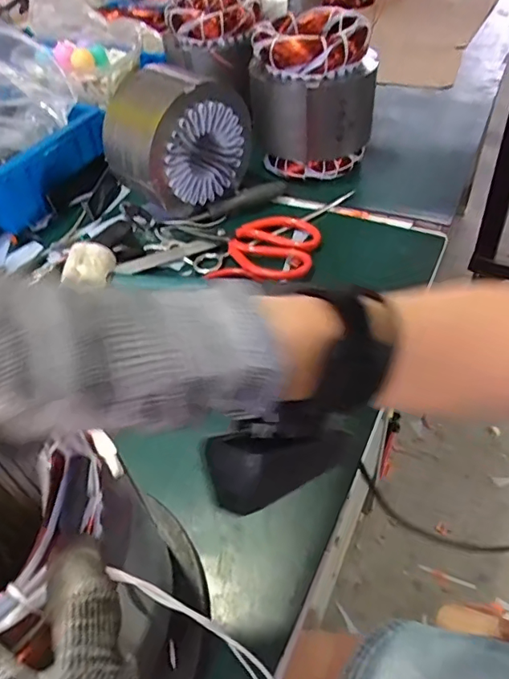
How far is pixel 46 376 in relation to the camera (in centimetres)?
14.5

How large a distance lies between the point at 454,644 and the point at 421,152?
663 mm

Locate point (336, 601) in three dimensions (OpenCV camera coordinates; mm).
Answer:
(157, 502, 986)

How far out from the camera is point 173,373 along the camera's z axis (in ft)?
0.508

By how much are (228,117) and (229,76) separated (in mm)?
50

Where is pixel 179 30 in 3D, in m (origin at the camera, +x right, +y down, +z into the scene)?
(-0.099, -0.409, 0.682)

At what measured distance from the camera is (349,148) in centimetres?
65.1

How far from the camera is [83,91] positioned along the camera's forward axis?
708 millimetres

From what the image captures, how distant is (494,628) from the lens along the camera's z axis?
1.679 ft

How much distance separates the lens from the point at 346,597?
3.329 feet

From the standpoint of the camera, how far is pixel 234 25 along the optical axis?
0.647m

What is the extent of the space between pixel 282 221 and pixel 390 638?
43.6cm

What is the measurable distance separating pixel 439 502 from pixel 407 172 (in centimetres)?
64.3

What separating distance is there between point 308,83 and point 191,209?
0.614ft

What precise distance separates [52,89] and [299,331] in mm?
627

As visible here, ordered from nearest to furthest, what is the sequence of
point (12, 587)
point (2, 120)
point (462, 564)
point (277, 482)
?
1. point (12, 587)
2. point (277, 482)
3. point (2, 120)
4. point (462, 564)

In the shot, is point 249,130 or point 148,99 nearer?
point 148,99

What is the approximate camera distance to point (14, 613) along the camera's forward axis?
7.12 inches

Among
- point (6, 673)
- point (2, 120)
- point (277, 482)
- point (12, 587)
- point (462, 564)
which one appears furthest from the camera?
point (462, 564)

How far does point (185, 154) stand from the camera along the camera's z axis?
1.842 ft

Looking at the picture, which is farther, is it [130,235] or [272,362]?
[130,235]

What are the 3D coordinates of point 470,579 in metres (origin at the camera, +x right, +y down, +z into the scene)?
(0.417, 0.463, 0.996)
